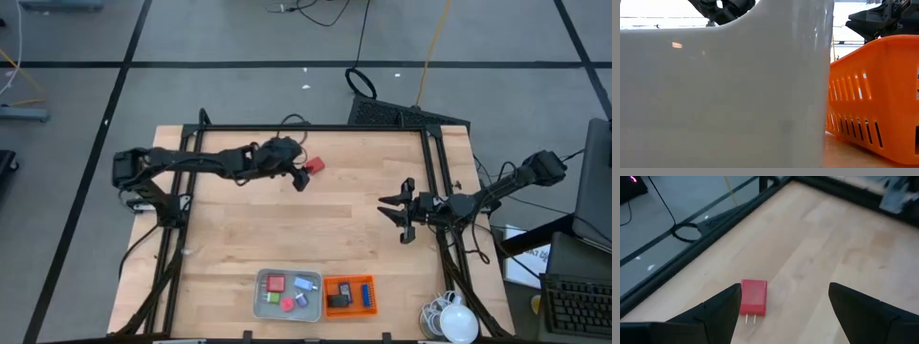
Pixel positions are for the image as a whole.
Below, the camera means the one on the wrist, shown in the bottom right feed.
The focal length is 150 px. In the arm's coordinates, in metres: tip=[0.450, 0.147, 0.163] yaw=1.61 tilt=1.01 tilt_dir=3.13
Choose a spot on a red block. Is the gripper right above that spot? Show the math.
Red block: pixel (754, 297)
Where the gripper would land: (768, 336)
Error right in the picture ≈ -0.027 m
Error up in the picture ≈ 0.054 m
Picture right, in the arm's axes = (cos(yaw), sin(yaw)) = (cos(1.61), sin(1.61)) = (-0.039, 0.999)
Picture up, in the arm's axes = (-sin(yaw), cos(yaw)) = (-0.999, -0.039)
Move = error right · picture right + error up · picture up = -0.027 · (-0.039, 0.999) + 0.054 · (-0.999, -0.039) = (-0.053, -0.029) m
Goal = tip + move = (0.450, 0.147) + (-0.053, -0.029) = (0.397, 0.118) m
Length of the move = √((-0.053)² + (-0.029)²) = 0.060 m
Lined up (within 0.02 m)? 0.060 ≥ 0.02, so no
